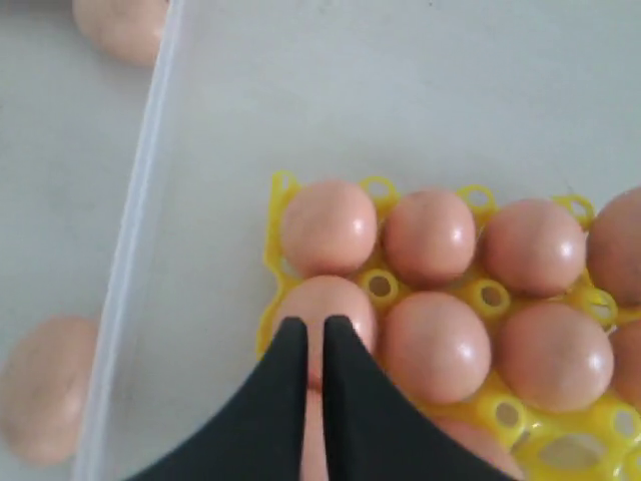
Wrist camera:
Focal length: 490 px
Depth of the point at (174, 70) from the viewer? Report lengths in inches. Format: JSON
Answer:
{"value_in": 11.6}
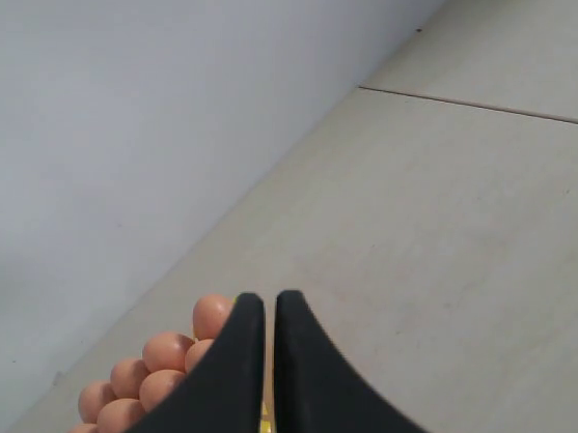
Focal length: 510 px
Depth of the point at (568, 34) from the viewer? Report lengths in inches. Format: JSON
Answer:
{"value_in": 21.2}
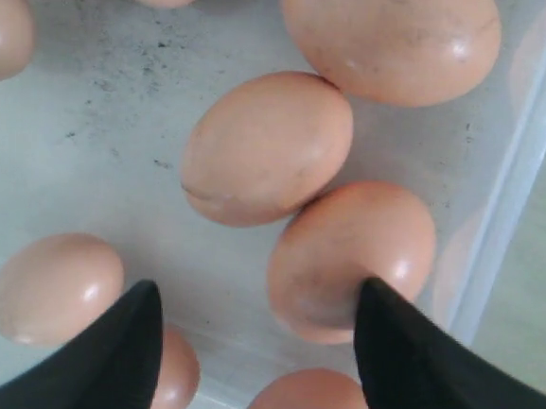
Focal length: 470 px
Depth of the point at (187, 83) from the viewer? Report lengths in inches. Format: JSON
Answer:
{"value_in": 6.8}
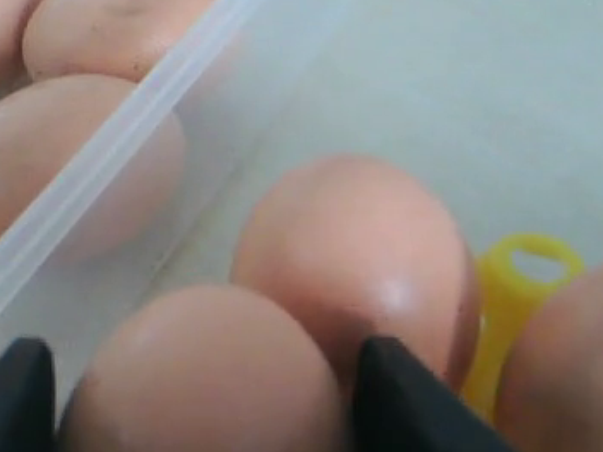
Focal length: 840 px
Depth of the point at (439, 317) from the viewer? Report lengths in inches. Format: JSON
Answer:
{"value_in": 5.6}
